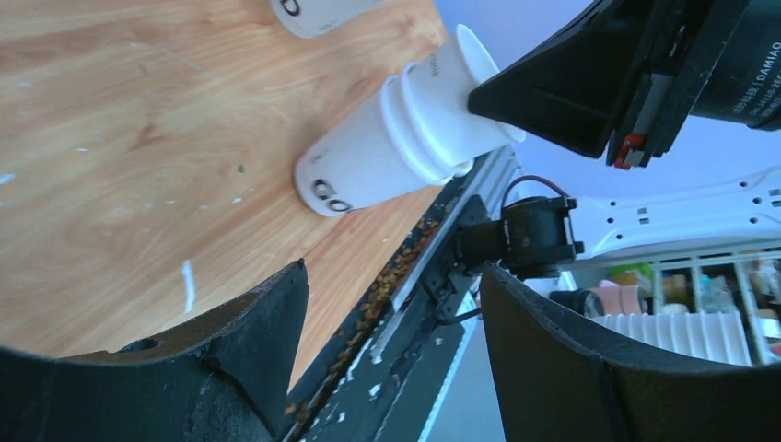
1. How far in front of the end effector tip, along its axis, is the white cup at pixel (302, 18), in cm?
Roughly 28.3 cm
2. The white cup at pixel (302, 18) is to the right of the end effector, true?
No
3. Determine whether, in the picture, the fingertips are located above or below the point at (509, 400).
Above
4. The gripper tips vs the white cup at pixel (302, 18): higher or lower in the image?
Lower
